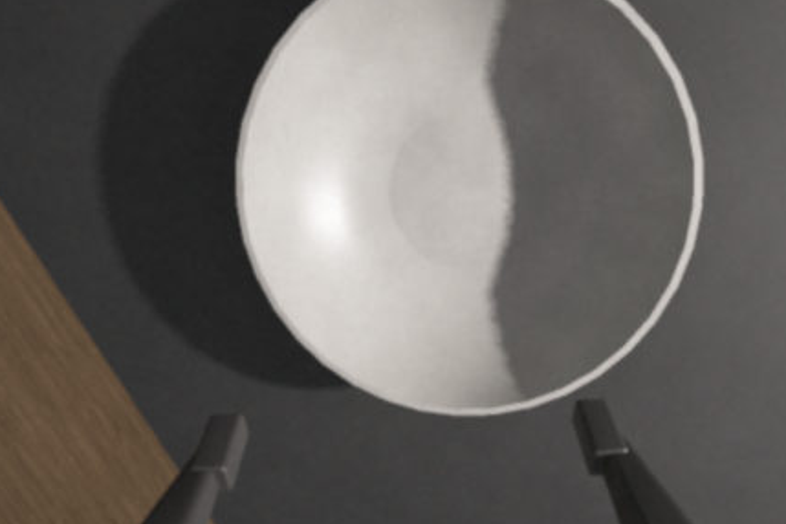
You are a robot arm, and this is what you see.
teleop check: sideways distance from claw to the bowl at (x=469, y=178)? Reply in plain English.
Should be 3 cm to the right.
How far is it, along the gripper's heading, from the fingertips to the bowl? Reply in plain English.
That'd be 17 cm.
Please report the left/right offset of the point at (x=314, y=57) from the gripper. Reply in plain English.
4 cm to the left, roughly.
